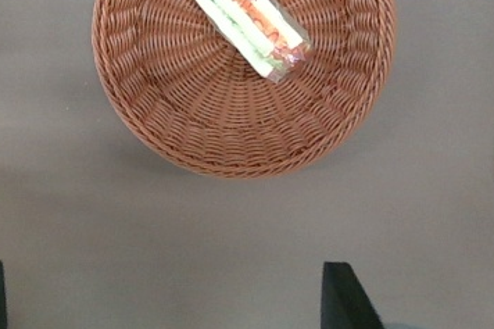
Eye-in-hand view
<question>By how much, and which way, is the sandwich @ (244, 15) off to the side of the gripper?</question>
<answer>1.8 inches to the right</answer>
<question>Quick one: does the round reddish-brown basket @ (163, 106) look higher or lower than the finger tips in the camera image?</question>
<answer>Higher</answer>
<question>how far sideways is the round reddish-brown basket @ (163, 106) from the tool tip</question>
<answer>1.3 inches to the left</answer>
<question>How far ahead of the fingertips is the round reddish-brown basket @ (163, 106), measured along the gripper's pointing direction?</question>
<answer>Around 16.4 inches</answer>
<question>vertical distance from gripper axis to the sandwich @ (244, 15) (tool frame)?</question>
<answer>2.8 inches up</answer>
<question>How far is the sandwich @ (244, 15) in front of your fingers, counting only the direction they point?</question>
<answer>Around 12.8 inches</answer>
